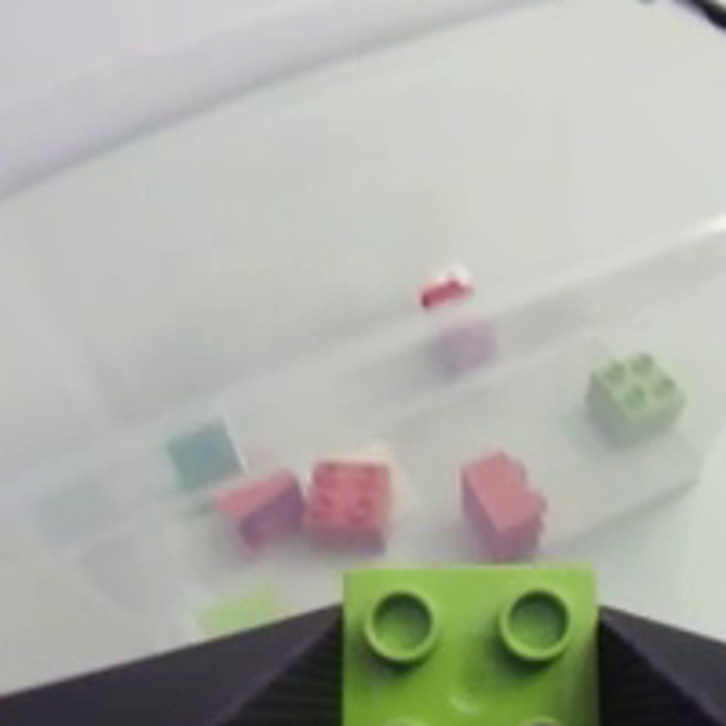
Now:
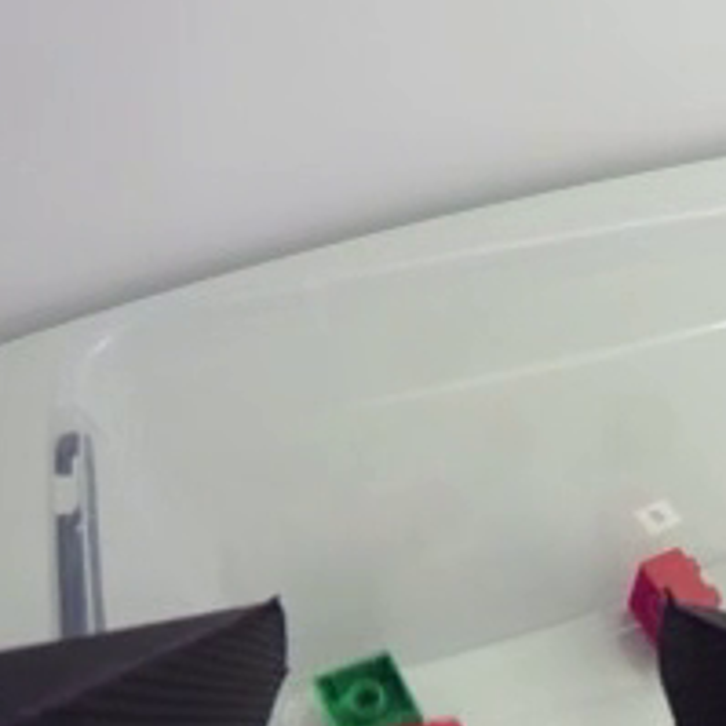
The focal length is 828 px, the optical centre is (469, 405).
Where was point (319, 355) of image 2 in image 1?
[110, 121]
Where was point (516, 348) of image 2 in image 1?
[260, 101]
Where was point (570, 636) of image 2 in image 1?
[380, 370]
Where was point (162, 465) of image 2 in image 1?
[8, 223]
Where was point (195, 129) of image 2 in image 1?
[45, 39]
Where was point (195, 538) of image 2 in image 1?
[40, 286]
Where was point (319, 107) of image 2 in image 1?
[147, 5]
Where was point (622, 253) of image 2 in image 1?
[331, 18]
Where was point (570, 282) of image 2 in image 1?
[293, 44]
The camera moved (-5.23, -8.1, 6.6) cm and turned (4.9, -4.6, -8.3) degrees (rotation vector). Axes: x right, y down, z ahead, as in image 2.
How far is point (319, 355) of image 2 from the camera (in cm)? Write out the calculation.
Same point in image 1: (110, 121)
Lens distortion: too large to triangulate
Depth ~ 21.5 cm
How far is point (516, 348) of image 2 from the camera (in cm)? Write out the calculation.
Same point in image 1: (260, 101)
Lens distortion: too large to triangulate
Depth ~ 23.7 cm
